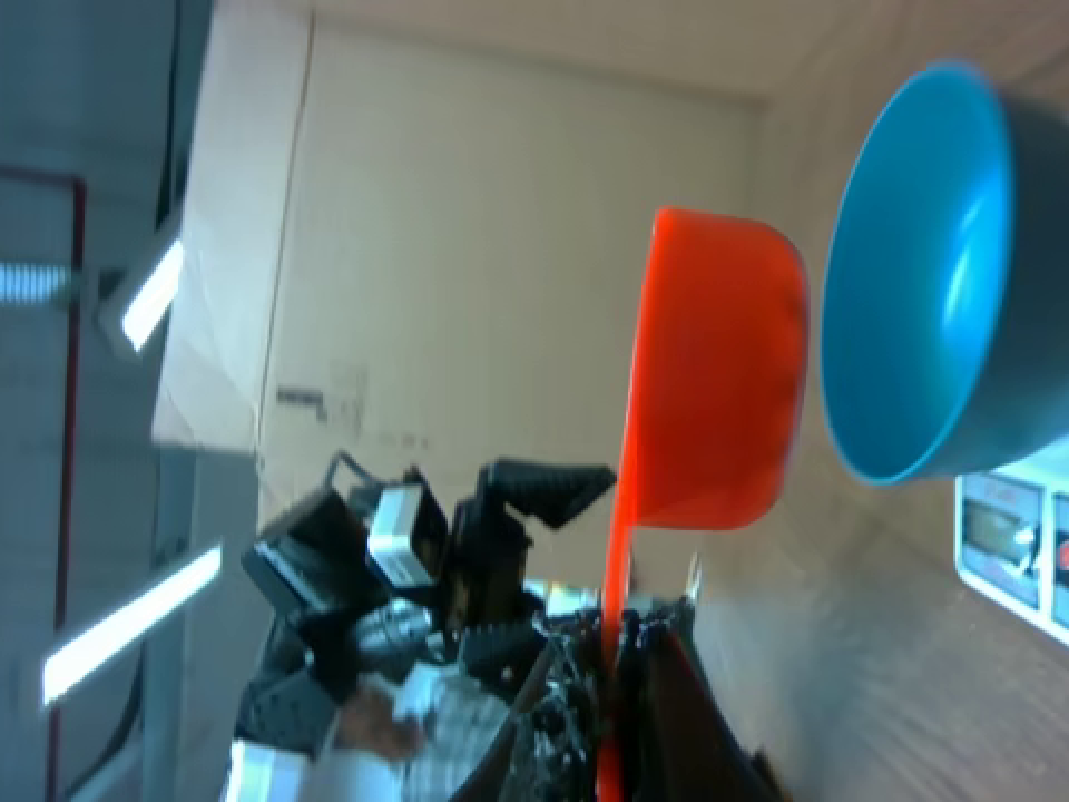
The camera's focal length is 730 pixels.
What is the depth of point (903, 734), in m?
0.444
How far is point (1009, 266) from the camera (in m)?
0.214
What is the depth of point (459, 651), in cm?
40.3
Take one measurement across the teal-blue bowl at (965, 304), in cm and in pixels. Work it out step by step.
True size: about 13.1 cm
Opposite edges: (974, 471), (994, 87)
Size in pixels = sqrt((994 - 974)^2 + (471 - 87)^2) = 385 px
